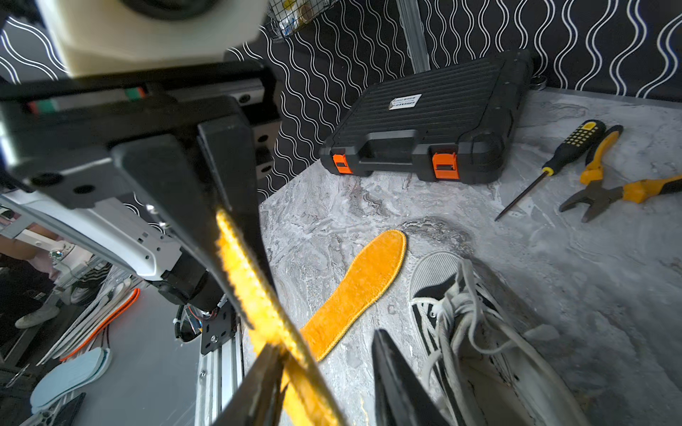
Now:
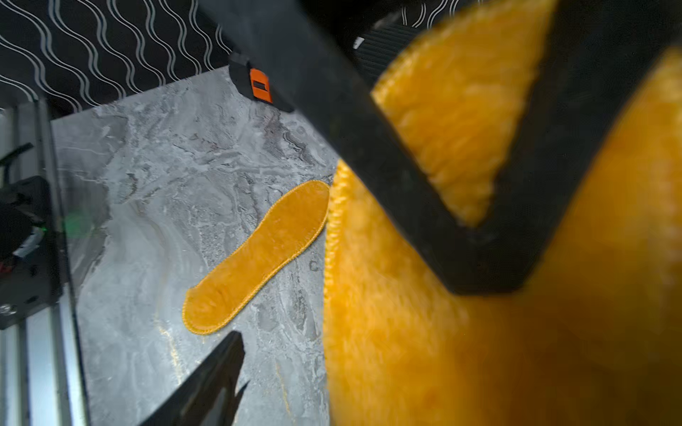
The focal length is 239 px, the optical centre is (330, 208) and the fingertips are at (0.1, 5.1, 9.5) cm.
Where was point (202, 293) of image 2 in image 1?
[307, 332]
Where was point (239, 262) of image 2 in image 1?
[331, 308]
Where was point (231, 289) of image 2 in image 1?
[326, 329]
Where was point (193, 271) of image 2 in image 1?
[302, 315]
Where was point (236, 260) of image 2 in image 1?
[329, 306]
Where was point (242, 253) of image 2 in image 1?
[333, 300]
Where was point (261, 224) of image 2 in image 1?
[346, 275]
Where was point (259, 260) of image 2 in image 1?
[345, 305]
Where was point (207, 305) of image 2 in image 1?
[310, 341]
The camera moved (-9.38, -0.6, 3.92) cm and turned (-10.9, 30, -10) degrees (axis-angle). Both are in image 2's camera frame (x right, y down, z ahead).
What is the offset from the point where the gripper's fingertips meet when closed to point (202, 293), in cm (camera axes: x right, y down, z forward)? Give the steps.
Same point in image 1: (307, 332)
Lens distortion: small
Corrected for the turn = (307, 332) rotated by (10.9, -30, 10) degrees = (146, 281)
Parallax in x = 146 - 202 = -56 px
Pixels from centre = 146 - 330 = -184 px
Depth = (focal length * move right - pixels from centre * move ahead) / parallax = (239 * (-9.38) - (-184) * 3.92) / (-56) = (-2241.82 - (-721.28)) / (-56) = -1520.54 / (-56) = 27.2 cm
Right of the camera: about -14.6 cm
Down from the camera: about 9.1 cm
From the fingertips = (right, down, depth) - fingertips = (-14.6, 9.1, 27.2) - (0.1, 5.1, 9.5) = (-14.7, 4.0, 17.7) cm
If I closed now, would that point be between the fingertips? no
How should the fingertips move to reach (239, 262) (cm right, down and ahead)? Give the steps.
Same point in image 1: (331, 308)
Lens distortion: small
Corrected for the turn = (331, 308) rotated by (10.9, -30, 10) degrees = (182, 256)
Parallax in x = 182 - 239 = -57 px
Pixels from centre = 182 - 330 = -148 px
Depth = (focal length * move right - pixels from centre * move ahead) / parallax = (239 * (-9.38) - (-148) * 3.92) / (-57) = (-2241.82 - (-580.16)) / (-57) = -1661.66 / (-57) = 29.2 cm
Right of the camera: about -11.1 cm
Down from the camera: about 6.2 cm
From the fingertips = (right, down, depth) - fingertips = (-11.1, 6.2, 29.2) - (0.1, 5.1, 9.5) = (-11.2, 1.1, 19.7) cm
If I closed now, would that point be between the fingertips? no
